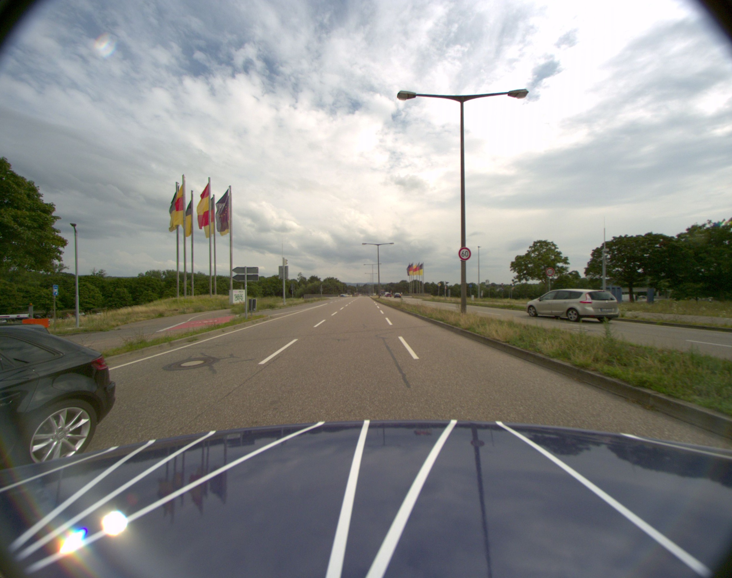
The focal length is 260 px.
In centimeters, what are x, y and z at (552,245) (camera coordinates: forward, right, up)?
(4458, 3214, 808)

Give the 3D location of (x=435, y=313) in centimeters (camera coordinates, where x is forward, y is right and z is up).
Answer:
(1260, 332, -106)

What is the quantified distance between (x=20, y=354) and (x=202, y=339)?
26.7 ft

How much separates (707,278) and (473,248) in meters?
53.1

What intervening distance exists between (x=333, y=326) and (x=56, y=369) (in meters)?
9.89

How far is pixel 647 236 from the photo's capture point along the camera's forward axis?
3717cm

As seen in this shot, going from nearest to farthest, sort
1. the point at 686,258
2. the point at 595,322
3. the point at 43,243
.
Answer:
the point at 595,322 < the point at 43,243 < the point at 686,258

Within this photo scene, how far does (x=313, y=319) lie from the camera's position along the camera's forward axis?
53.7ft

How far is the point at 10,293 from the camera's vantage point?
68713mm

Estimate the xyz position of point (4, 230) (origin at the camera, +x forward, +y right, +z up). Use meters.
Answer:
(15.82, -22.33, 3.80)

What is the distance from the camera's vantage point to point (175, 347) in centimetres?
836

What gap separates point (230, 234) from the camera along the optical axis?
141ft

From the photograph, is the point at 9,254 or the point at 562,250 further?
the point at 562,250

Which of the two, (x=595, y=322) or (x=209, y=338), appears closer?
(x=209, y=338)

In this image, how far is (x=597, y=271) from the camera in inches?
1565

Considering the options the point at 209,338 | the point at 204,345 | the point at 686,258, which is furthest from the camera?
the point at 686,258

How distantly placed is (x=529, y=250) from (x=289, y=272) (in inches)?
1558

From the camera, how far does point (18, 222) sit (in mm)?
16308

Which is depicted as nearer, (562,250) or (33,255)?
(33,255)

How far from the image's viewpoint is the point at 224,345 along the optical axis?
343 inches

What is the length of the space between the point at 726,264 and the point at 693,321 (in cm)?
4276

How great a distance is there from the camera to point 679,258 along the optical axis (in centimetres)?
3445

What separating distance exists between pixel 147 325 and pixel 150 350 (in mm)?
13835
